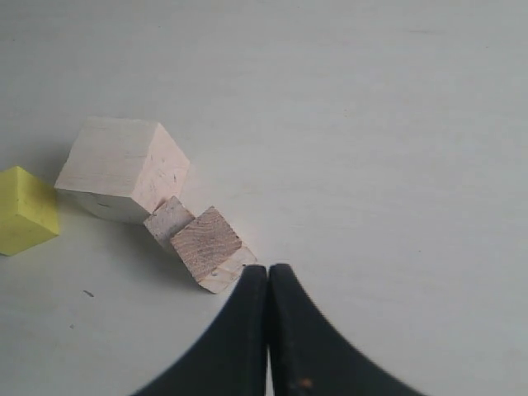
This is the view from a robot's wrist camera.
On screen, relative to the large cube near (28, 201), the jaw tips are lower.
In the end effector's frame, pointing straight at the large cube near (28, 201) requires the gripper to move down.
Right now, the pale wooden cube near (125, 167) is 0.274 m from the gripper tips.
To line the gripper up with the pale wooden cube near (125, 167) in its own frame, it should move 0.120 m left and 0.040 m down.
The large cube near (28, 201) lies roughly 0.374 m from the fingertips.
